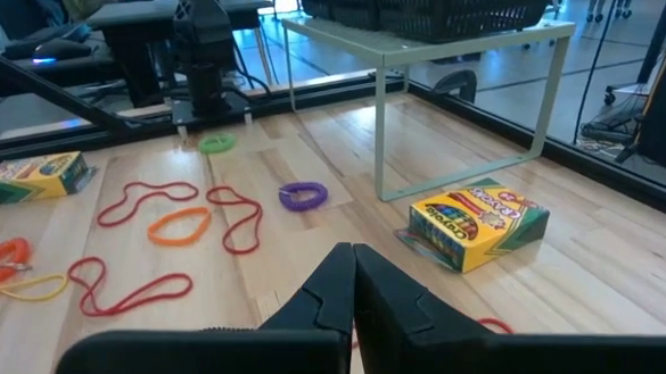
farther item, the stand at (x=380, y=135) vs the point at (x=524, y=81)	The point at (x=524, y=81).
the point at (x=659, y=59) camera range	113 inches.
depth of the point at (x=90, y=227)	15 inches.
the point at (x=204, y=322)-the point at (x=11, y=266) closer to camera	The point at (x=204, y=322).
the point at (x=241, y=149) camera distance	21 inches.
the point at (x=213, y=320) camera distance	11 inches.
